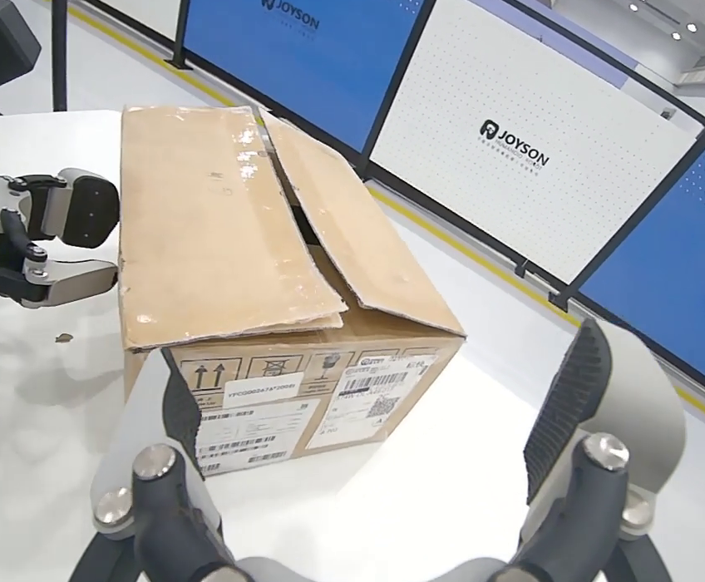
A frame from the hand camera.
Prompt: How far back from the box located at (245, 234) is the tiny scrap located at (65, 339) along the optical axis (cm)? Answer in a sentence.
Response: The camera's distance to the tiny scrap located at (65, 339) is greater than its distance to the box located at (245, 234) by 8.2 cm.

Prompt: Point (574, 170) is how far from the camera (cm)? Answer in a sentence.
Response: In this image, the depth of point (574, 170) is roughly 211.3 cm.

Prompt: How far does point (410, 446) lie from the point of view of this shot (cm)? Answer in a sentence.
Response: The distance between the lens and point (410, 446) is 42.9 cm.

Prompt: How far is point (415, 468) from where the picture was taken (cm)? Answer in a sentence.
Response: As far as I can tell, point (415, 468) is 41.0 cm from the camera.

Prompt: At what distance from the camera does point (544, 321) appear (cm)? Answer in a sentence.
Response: Measured from the camera, point (544, 321) is 201.2 cm away.

